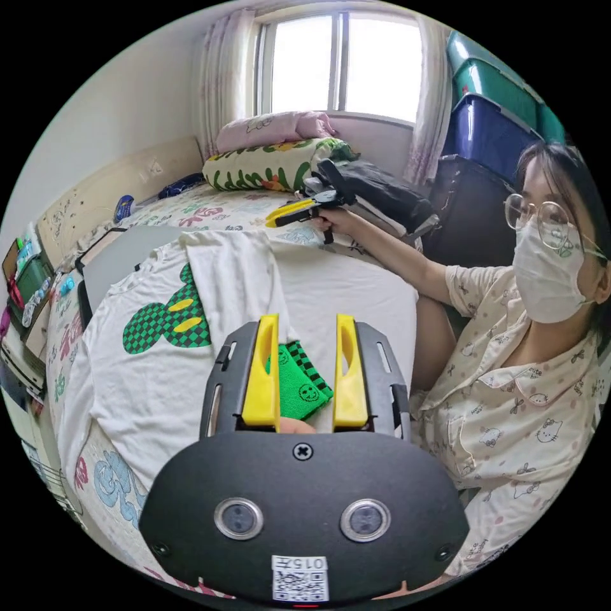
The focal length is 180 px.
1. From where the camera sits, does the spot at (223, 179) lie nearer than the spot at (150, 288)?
No.
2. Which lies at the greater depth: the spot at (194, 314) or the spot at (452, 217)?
The spot at (452, 217).
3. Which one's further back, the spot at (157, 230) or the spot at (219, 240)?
The spot at (157, 230).
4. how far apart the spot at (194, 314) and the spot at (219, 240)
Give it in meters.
Around 0.469 m.
